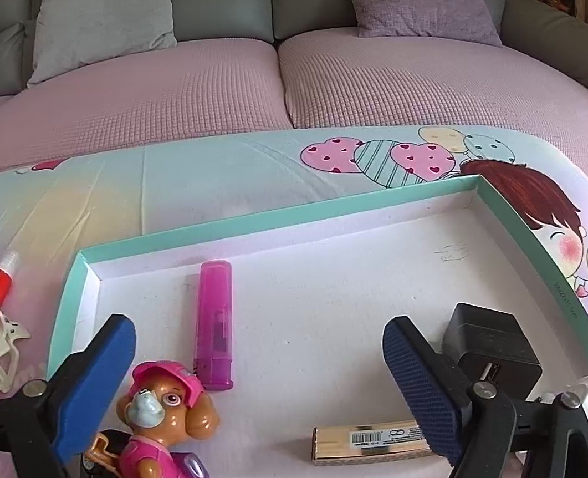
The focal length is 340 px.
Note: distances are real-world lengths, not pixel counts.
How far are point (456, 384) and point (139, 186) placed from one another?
0.930 feet

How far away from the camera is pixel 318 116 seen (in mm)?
422

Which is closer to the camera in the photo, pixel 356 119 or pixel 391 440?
pixel 391 440

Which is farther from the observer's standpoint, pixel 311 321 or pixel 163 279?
pixel 163 279

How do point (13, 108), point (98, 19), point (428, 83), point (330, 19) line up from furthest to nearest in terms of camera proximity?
point (330, 19), point (98, 19), point (13, 108), point (428, 83)

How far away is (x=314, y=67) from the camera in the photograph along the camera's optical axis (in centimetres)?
52.2

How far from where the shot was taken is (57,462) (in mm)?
42

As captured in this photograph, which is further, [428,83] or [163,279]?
[428,83]

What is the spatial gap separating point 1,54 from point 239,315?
46.08 inches

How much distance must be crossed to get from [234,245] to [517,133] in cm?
36.1

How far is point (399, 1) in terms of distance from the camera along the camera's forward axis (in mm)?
602

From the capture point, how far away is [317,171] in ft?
0.931

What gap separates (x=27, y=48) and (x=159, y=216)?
1009 mm

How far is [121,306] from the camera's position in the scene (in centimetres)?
19.1

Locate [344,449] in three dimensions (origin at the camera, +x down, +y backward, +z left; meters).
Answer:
(0.086, -0.119, -0.023)

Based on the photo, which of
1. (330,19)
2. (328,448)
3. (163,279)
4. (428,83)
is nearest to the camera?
(328,448)

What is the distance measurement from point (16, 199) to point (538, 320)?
1.547ft

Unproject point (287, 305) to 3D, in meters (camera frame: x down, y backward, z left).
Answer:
(0.038, -0.193, 0.003)

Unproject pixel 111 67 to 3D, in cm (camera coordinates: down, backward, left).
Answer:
(-35.6, -56.7, 37.1)

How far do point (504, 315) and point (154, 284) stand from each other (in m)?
0.207

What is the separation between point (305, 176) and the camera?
0.916ft

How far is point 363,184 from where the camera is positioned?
0.269m

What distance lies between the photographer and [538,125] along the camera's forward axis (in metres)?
0.401
